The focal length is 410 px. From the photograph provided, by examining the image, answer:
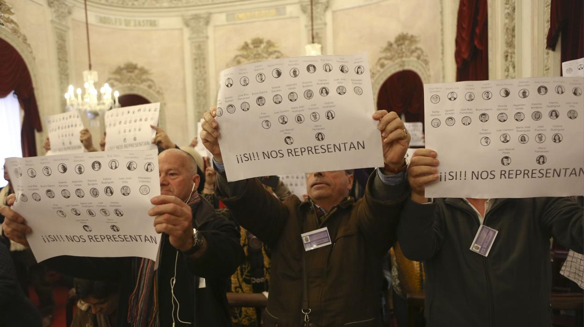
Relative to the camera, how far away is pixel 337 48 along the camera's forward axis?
10.5m

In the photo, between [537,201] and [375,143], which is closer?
[375,143]

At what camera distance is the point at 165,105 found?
11492 mm

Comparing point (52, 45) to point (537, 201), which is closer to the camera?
point (537, 201)

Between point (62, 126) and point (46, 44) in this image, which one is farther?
point (46, 44)

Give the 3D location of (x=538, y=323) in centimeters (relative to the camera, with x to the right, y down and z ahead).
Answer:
(99, 64, 167)

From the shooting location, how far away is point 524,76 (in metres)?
4.03

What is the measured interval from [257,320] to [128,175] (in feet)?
5.00

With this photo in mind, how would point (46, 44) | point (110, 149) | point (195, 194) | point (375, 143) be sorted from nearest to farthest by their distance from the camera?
point (375, 143), point (195, 194), point (110, 149), point (46, 44)

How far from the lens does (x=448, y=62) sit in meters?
7.60

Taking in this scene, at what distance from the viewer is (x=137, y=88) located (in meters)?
11.4

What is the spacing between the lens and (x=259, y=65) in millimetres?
1532

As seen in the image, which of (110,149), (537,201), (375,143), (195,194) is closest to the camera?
(375,143)

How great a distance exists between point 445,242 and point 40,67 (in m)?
9.31

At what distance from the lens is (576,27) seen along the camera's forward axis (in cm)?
297

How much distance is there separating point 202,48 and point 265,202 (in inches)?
403

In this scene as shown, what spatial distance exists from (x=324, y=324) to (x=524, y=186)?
1.03 metres

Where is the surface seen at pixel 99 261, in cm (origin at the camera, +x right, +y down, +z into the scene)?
(-87, 45, 188)

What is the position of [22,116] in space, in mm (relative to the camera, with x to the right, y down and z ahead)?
(-5234, -903, 8039)

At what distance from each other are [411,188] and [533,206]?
0.59m

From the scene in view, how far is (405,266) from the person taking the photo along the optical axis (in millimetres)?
2879

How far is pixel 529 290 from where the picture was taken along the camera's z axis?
1683 mm

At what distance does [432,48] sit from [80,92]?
7.14 meters
